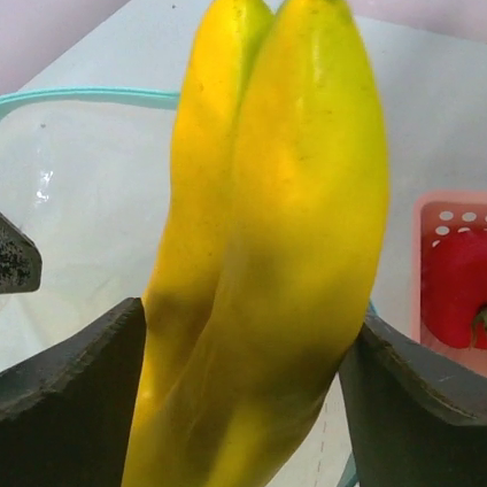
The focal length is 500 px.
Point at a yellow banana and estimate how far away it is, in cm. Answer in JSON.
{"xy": [210, 449], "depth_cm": 12.8}
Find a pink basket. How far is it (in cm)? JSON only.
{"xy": [450, 210], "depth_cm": 33.5}
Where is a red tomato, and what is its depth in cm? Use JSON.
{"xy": [485, 275], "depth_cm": 30.6}
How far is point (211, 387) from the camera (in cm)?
12.1
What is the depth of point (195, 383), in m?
0.125
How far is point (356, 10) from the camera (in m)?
0.623
